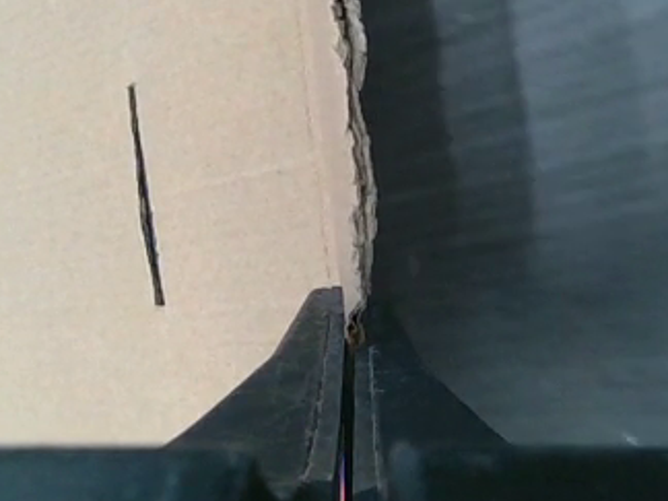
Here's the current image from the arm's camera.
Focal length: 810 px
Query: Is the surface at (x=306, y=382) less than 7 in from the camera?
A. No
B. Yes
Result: B
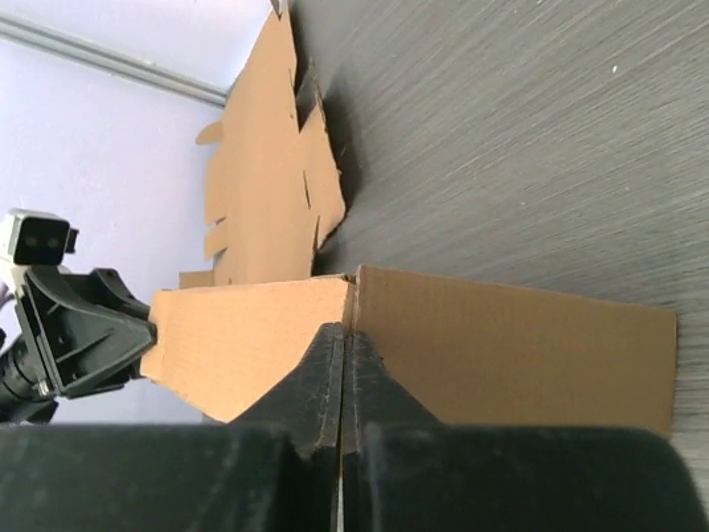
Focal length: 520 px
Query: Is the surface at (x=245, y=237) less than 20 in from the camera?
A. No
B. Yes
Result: A
